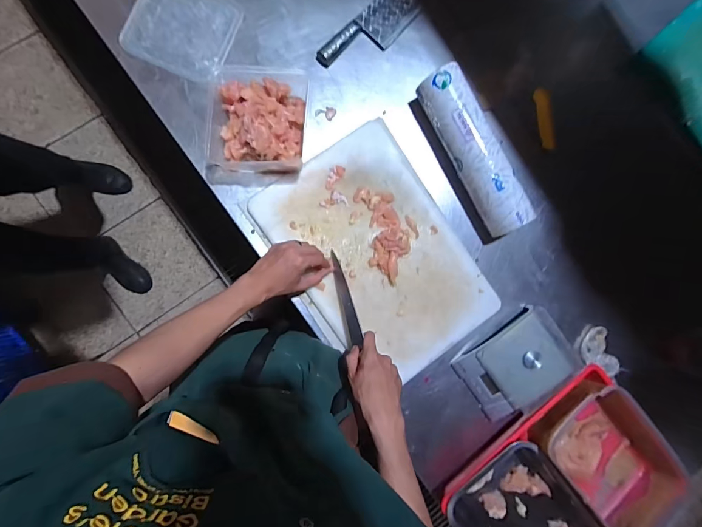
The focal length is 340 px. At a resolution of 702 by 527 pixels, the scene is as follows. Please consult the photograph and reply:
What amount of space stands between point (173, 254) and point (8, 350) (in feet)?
1.895

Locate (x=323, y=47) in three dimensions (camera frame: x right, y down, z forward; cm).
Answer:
(-5.2, -40.6, 64.2)

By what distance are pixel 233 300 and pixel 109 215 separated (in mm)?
1231

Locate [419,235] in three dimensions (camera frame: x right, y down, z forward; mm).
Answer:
(133, -53, 658)

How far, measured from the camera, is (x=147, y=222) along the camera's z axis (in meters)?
1.401

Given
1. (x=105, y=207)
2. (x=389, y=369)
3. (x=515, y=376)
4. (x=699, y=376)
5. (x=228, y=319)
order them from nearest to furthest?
(x=228, y=319) < (x=389, y=369) < (x=515, y=376) < (x=699, y=376) < (x=105, y=207)

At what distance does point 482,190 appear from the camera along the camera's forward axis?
0.617 m

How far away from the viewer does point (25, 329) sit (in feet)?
4.125

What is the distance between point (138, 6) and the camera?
0.616 metres

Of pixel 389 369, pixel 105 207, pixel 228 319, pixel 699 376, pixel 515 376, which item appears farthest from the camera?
pixel 105 207

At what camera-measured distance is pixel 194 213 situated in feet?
4.631

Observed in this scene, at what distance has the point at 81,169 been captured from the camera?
133.1 centimetres

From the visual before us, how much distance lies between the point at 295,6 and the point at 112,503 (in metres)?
0.781

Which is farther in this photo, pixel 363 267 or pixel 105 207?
pixel 105 207

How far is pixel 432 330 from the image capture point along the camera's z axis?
661mm

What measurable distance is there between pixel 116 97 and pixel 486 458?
174.0 centimetres

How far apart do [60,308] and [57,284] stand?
9.9 cm

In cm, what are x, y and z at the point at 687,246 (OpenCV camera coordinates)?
(76.4, -3.8, 77.7)

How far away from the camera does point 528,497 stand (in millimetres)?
639

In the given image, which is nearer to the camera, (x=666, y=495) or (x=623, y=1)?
(x=666, y=495)

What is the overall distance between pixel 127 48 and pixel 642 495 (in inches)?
49.71

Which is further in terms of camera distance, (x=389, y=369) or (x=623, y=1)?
(x=623, y=1)

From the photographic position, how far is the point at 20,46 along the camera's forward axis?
1.351 metres
